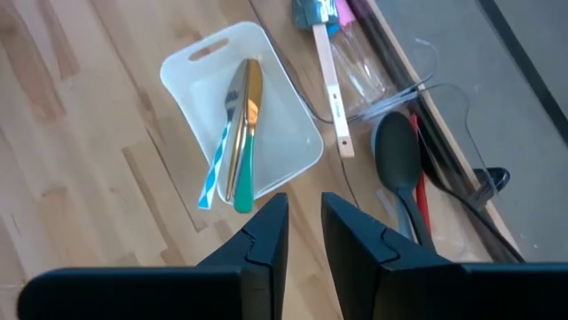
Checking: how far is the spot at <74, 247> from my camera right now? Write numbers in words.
Thirty-nine centimetres.
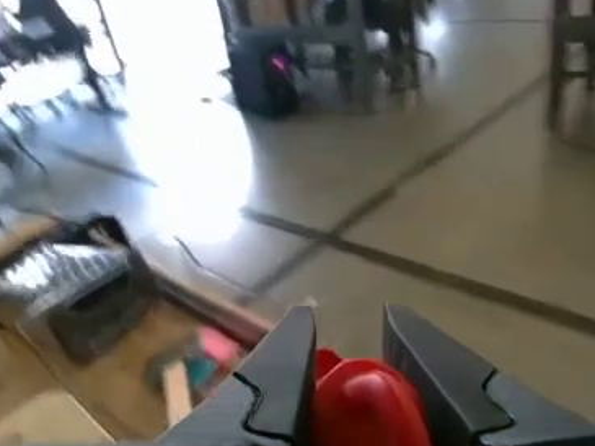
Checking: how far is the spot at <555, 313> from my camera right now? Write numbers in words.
One hundred sixty-nine centimetres.
